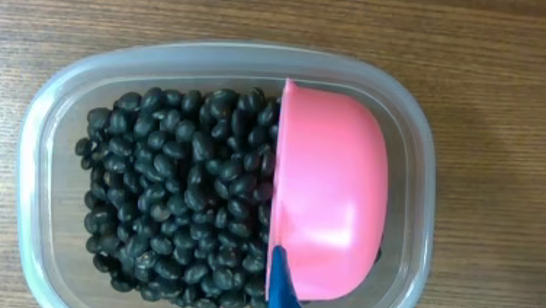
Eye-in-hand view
Query: Which is farther from the spot the photo was taken from, the spot at pixel <31, 7> or the spot at pixel <204, 281>?
Result: the spot at pixel <31, 7>
Query: Depth reading at the spot at pixel <96, 79>?
Result: 185 millimetres
Query: Along the viewing direction, how far away is the spot at pixel <66, 124>?
Result: 192 millimetres
Query: please estimate depth for the spot at pixel <167, 153>
Result: 198 millimetres
Query: What's the range from the camera to the spot at pixel <105, 130>?
Result: 206 millimetres
